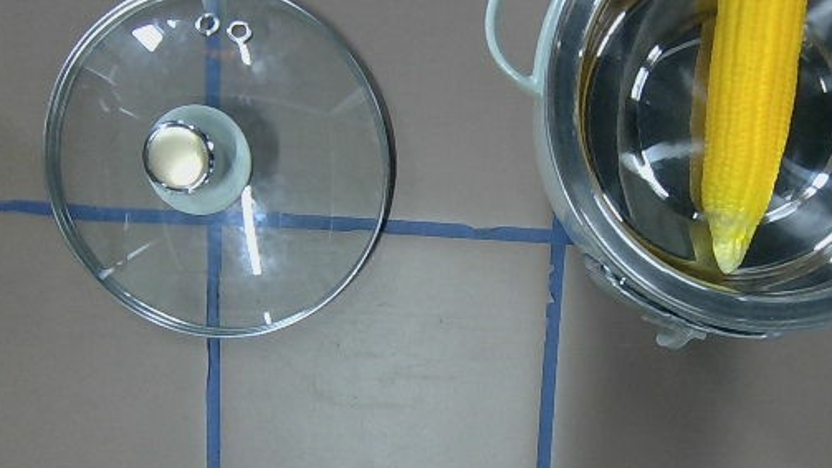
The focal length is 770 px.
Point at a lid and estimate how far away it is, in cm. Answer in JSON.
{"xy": [220, 159], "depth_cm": 47.9}
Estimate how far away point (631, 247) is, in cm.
39.8
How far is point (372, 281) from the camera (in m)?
0.537
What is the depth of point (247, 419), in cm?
55.4
